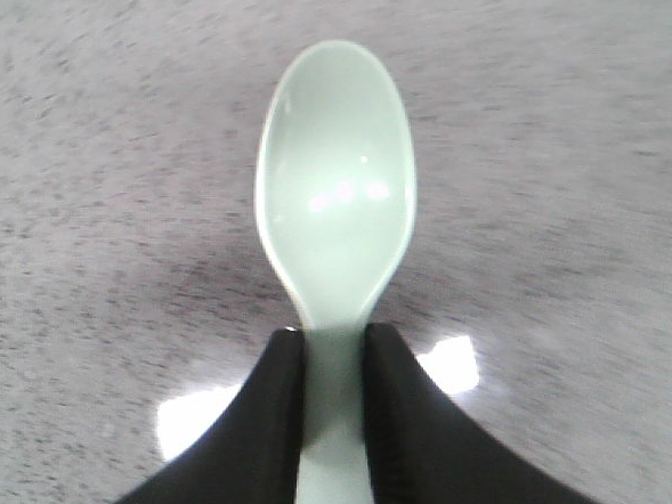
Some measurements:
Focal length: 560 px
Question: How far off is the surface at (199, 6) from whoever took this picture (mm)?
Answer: 233

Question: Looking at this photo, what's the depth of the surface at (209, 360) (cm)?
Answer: 22.7

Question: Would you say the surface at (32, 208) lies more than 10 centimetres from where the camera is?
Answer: Yes.

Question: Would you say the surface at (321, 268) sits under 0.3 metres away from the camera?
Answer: Yes.

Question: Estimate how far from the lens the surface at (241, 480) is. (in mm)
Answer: 68

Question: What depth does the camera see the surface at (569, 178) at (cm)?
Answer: 23.8

